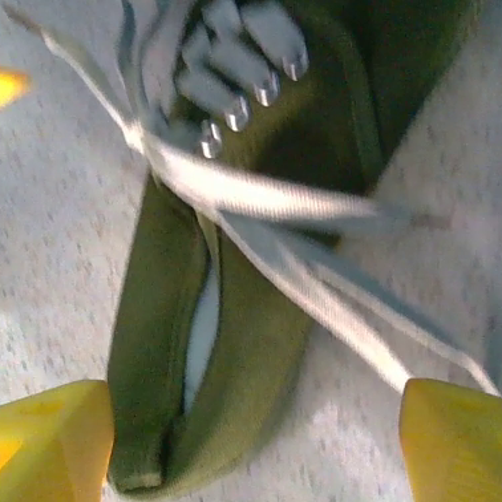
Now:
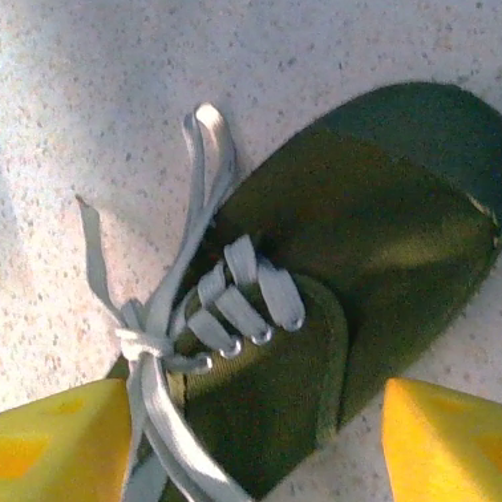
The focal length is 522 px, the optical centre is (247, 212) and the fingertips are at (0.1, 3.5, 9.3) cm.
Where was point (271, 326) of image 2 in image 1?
[273, 70]
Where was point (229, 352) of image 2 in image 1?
[236, 121]
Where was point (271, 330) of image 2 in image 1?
[275, 76]
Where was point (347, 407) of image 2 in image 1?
[386, 138]
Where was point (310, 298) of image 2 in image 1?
[306, 25]
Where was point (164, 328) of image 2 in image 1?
[157, 106]
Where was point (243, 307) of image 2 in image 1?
[235, 57]
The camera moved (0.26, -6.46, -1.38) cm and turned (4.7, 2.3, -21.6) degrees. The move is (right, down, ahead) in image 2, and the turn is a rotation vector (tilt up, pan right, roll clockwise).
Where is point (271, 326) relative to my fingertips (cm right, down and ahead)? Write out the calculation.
Same point in image 1: (273, 70)
Lens distortion: small
With the camera's turn undone = (273, 70) rotated by (-4.7, -2.3, 21.6) degrees = (294, 130)
Shift in y = 130 − 326 = -196 px
Pixels from centre = 130 − 212 = -82 px
Depth = (focal length × move down − pixels from centre × move ahead) ÷ shift = (522 × (-6.46) − (-82) × (-1.38)) ÷ (-196) = (-3372.12 − 113.16) ÷ (-196) = -3485.28 ÷ (-196) = 17.8 cm
Right of the camera = (x − centre x) × depth ÷ focal length = (271 − 247) × 17.8 ÷ 522 = 0.8 cm
Down from the camera = (y − centre y) × depth ÷ focal length = (326 − 212) × 17.8 ÷ 522 = 3.9 cm
From the fingertips = (right, down, depth) − fingertips = (0.8, 3.9, 17.8) − (0.1, 3.5, 9.3) = (0.7, 0.4, 8.5) cm
Is that point where the fingertips would close? no
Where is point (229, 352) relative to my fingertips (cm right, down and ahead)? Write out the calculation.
Same point in image 1: (236, 121)
Lens distortion: small
With the camera's turn undone = (236, 121) rotated by (-4.7, -2.3, 21.6) degrees = (242, 162)
Shift in y = 162 − 352 = -190 px
Pixels from centre = 162 − 212 = -50 px
Depth = (focal length × move down − pixels from centre × move ahead) ÷ shift = (522 × (-6.46) − (-50) × (-1.38)) ÷ (-190) = (-3372.12 − 69) ÷ (-190) = -3441.12 ÷ (-190) = 18.1 cm
Right of the camera = (x − centre x) × depth ÷ focal length = (229 − 247) × 18.1 ÷ 522 = -0.6 cm
Down from the camera = (y − centre y) × depth ÷ focal length = (352 − 212) × 18.1 ÷ 522 = 4.9 cm
From the fingertips = (right, down, depth) − fingertips = (-0.6, 4.9, 18.1) − (0.1, 3.5, 9.3) = (-0.7, 1.4, 8.8) cm
Is that point where the fingertips would close? no
